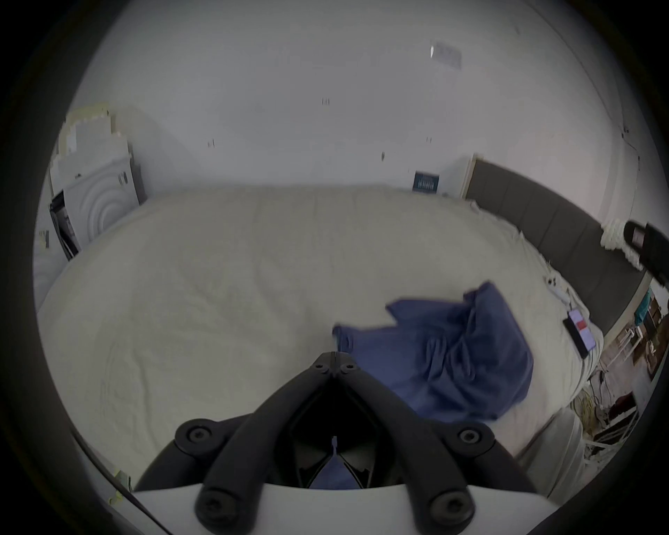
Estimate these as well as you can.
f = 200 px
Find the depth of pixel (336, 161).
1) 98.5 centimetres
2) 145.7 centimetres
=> 1)
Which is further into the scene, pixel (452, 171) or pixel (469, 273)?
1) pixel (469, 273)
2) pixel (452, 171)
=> 2)
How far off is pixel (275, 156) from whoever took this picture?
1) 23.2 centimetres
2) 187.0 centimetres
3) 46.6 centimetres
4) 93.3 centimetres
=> 4)
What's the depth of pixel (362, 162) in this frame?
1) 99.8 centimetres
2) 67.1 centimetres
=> 1)
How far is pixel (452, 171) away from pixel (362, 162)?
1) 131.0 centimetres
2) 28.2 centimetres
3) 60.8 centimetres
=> 3)
